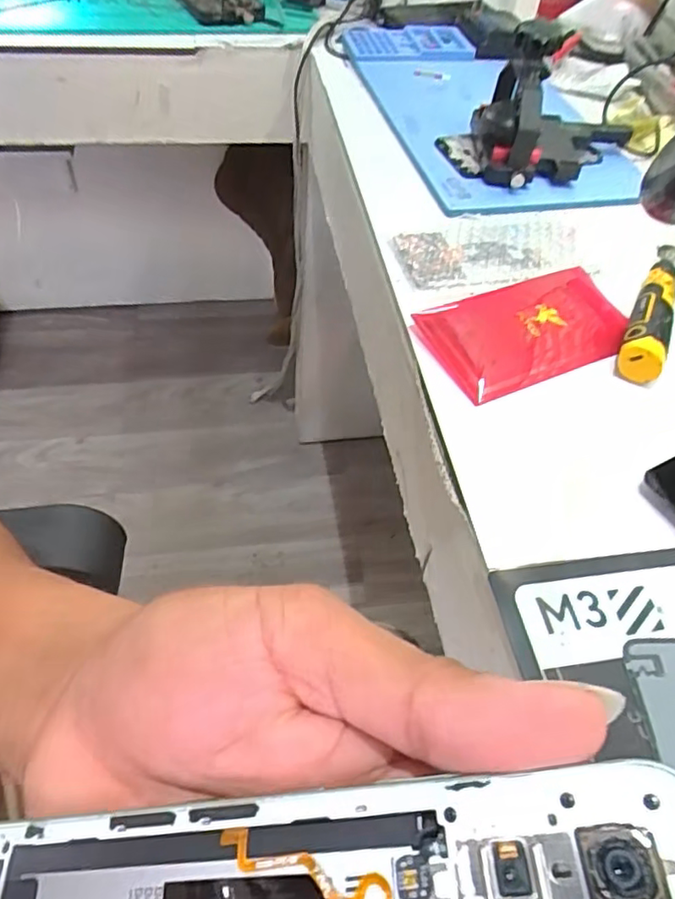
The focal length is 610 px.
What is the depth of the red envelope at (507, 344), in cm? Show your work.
Edges: (437, 364), (617, 309)
Actual size: about 13.6 cm
Size in pixels = sqrt((617 - 437)^2 + (364 - 309)^2) = 188 px
Distance = focal length * actual size / size in pixels = 610 * 13.6 / 188 = 44.1 cm
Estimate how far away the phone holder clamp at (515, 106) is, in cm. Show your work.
Edges: (435, 142), (578, 40)
Actual size: about 15.7 cm
Size in pixels = sqrt((578 - 435)^2 + (142 - 40)^2) = 176 px
Distance = focal length * actual size / size in pixels = 610 * 15.7 / 176 = 54.4 cm
